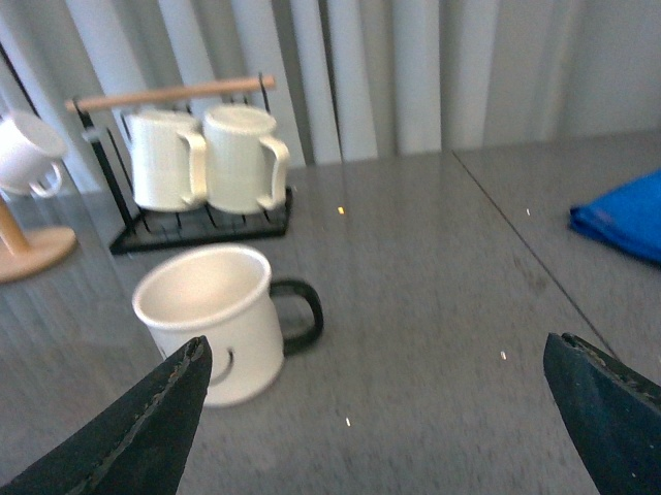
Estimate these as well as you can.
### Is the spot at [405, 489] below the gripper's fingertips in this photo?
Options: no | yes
yes

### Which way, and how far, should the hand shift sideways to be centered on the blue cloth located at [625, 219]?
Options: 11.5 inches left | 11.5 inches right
11.5 inches right

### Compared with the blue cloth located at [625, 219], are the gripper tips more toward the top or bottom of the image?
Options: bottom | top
bottom

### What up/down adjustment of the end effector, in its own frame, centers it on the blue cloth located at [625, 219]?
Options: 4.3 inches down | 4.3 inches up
4.3 inches down

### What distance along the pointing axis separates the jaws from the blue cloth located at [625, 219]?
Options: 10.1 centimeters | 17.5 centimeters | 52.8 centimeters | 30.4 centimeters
30.4 centimeters

